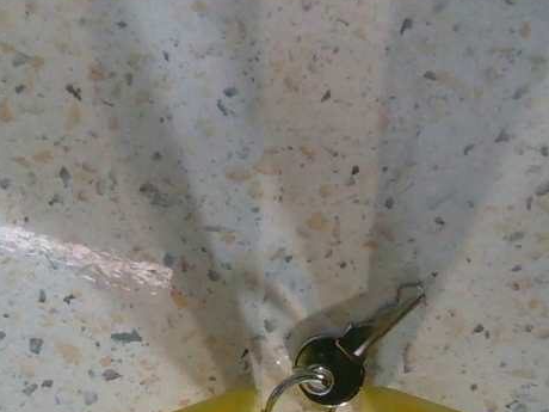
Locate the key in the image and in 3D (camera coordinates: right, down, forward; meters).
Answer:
(356, 339), at (0.015, 0.025, 0.086)

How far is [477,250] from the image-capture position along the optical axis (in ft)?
0.27

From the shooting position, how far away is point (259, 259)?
0.281 ft

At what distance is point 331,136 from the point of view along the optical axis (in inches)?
3.18

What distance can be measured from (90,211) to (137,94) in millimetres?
23

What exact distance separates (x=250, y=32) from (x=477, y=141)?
0.140 feet

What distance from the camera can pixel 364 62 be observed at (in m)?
0.08

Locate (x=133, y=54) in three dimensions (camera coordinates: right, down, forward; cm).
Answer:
(-2.3, -2.5, 8.0)

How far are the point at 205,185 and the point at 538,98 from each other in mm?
59

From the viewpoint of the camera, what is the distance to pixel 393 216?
83mm

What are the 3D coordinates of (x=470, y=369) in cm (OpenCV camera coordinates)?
(3.9, 3.2, 8.8)

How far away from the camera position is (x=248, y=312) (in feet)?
0.29

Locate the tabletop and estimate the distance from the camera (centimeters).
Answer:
(99, 88), 8.1 centimeters

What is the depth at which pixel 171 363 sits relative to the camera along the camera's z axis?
91mm

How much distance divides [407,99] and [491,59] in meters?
0.01

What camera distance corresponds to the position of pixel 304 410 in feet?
0.30
